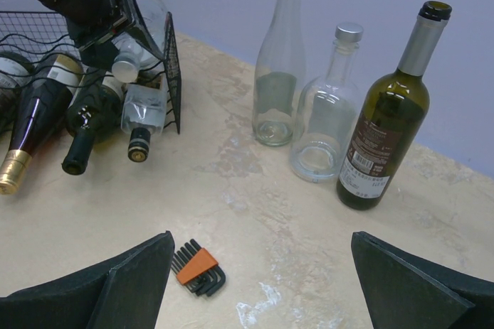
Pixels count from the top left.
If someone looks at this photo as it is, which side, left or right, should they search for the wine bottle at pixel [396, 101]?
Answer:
right
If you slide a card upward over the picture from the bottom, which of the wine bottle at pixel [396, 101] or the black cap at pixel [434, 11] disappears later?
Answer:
the black cap
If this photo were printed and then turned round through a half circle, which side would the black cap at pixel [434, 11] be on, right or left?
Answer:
left
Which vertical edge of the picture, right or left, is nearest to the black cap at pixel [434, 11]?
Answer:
right
